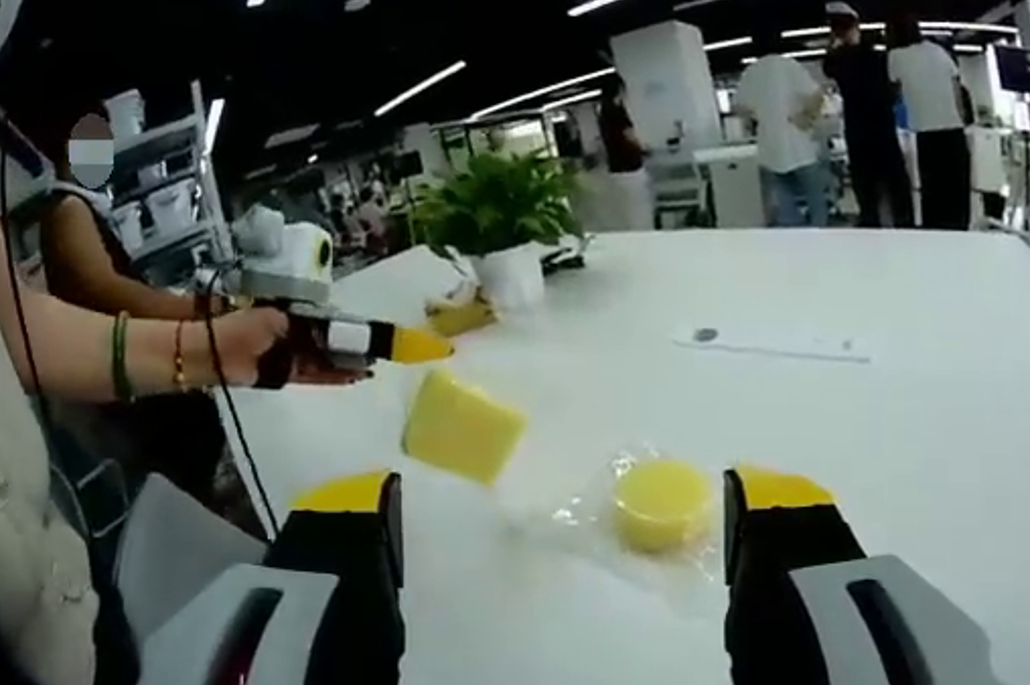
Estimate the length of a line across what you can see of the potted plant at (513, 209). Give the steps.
Real size: about 26.9 cm
Endpoints: (471, 256), (558, 162)
Apparent size = sqrt((558 - 471)^2 + (256 - 162)^2) = 128 px
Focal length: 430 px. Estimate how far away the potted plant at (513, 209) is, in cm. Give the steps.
Depth = focal length * real size / apparent size = 430 * 26.9 / 128 = 90.4 cm
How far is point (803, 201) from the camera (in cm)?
233.4
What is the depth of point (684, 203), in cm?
343.4
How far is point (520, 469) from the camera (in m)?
0.431
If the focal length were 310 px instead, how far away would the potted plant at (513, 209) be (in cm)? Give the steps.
Depth = focal length * real size / apparent size = 310 * 26.9 / 128 = 65.1 cm
